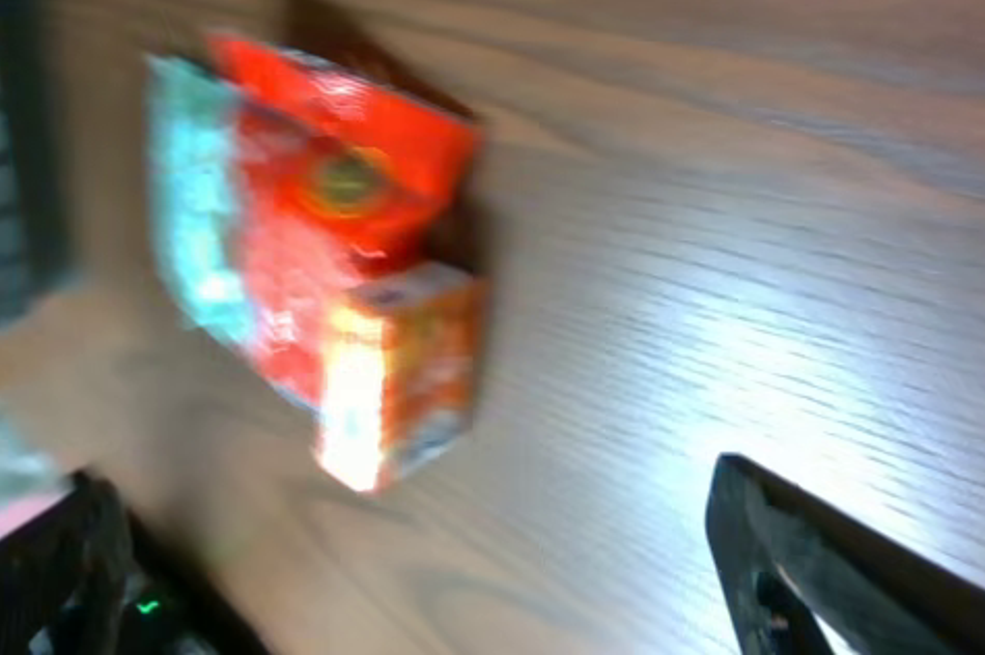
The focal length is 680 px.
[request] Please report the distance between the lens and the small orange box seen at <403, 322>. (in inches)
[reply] 8.6
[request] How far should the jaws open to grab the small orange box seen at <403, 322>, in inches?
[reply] 2.3
